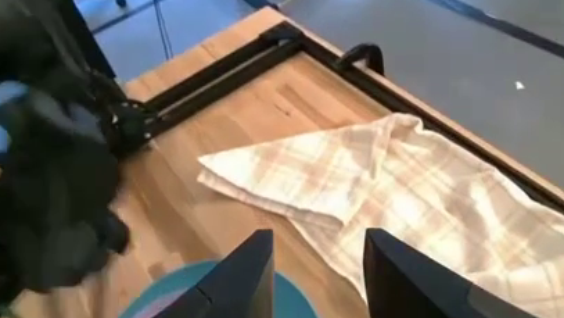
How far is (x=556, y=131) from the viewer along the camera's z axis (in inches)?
64.44

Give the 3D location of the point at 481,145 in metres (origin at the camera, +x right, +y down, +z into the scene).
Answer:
(0.257, -0.018, 0.577)

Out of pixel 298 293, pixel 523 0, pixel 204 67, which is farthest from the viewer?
pixel 523 0

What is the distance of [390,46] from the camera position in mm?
2190

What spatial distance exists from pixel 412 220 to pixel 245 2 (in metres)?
2.508

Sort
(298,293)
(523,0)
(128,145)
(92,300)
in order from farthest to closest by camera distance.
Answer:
1. (523,0)
2. (128,145)
3. (92,300)
4. (298,293)

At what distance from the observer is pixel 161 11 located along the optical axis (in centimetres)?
293.0

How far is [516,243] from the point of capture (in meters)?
0.484

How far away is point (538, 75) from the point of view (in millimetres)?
1842

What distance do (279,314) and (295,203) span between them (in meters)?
0.147

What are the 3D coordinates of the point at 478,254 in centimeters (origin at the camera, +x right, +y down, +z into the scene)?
(21.4, 10.4, 48.4)

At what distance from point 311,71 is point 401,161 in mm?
258

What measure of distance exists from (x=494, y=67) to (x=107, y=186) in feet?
6.486

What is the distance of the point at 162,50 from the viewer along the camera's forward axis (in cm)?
262.6

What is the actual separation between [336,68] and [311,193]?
251mm

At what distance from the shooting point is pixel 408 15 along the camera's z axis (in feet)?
7.631

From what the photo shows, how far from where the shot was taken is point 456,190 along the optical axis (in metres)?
0.545

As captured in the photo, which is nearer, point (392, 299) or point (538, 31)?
point (392, 299)

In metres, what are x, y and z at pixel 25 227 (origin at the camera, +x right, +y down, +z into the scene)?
(-0.183, 0.049, 0.318)

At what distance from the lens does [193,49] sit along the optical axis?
882 millimetres

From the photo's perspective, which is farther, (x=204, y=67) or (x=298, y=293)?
(x=204, y=67)

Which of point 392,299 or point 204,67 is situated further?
point 204,67

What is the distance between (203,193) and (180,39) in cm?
221.3
